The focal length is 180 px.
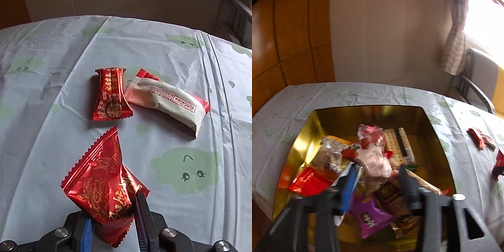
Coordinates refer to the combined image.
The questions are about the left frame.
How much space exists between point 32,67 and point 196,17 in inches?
45.48

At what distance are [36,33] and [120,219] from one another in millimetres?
379

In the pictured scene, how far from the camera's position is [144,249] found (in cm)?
6.6

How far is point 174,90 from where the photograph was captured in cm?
18.0

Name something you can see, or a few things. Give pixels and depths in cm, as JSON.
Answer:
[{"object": "red foil snack packet", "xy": [108, 190], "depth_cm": 9.5}]

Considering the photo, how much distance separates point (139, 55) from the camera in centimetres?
24.3

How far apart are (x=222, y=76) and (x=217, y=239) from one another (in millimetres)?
209

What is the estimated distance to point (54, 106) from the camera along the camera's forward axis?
19.2 centimetres

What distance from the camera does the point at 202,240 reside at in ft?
0.377

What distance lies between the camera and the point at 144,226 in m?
0.074

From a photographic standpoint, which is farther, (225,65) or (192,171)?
(225,65)

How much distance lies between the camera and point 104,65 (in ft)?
0.753

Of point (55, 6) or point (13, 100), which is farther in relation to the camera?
point (55, 6)

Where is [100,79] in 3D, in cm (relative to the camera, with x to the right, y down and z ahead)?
(-2.6, -5.0, 19.0)

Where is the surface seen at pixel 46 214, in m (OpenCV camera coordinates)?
(-0.065, 0.071, 0.126)

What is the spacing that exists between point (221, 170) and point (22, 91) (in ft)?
0.821

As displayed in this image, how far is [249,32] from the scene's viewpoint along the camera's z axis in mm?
669

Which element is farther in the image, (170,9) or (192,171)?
(170,9)
